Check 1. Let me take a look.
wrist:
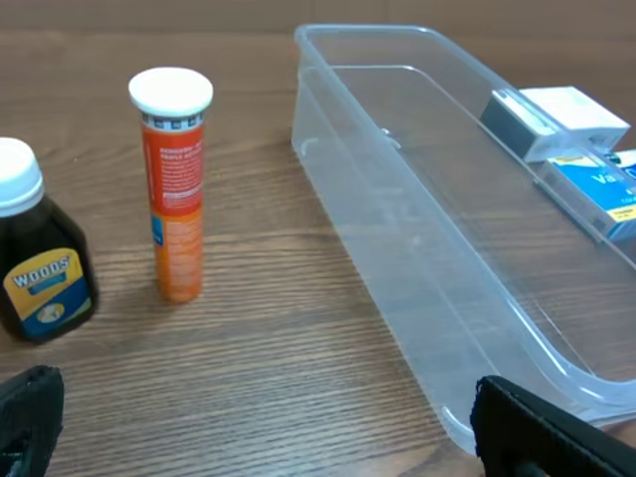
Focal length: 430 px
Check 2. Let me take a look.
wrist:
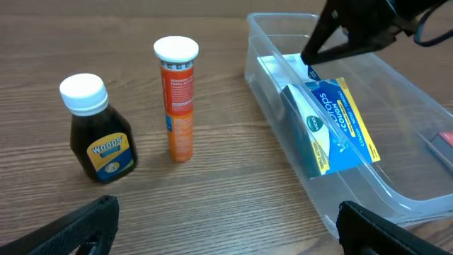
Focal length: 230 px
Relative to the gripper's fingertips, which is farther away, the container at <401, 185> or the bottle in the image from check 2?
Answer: The container
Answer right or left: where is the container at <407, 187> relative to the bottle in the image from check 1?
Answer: Right
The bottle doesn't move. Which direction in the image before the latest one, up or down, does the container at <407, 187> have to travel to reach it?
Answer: Down
